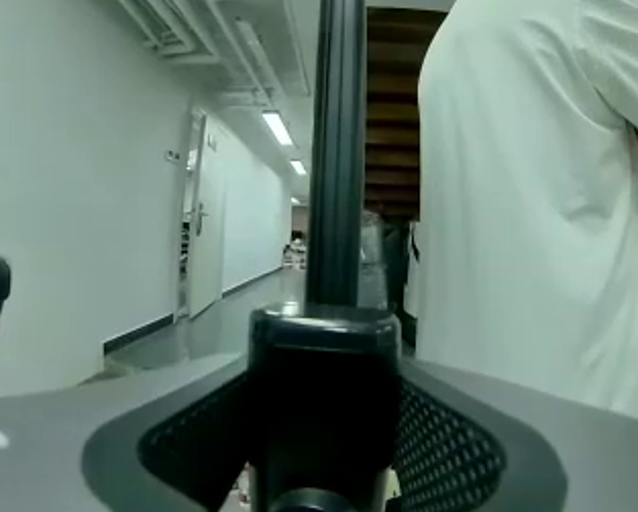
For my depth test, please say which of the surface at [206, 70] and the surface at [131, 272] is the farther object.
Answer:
the surface at [206, 70]
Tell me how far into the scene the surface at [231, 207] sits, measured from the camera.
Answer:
391 cm
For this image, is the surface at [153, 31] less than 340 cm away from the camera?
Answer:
yes
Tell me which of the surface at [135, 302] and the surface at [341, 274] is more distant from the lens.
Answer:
the surface at [135, 302]
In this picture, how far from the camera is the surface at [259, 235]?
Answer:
421 cm
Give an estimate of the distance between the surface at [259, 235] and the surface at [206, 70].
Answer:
223 cm
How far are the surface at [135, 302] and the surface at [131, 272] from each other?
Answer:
28 cm
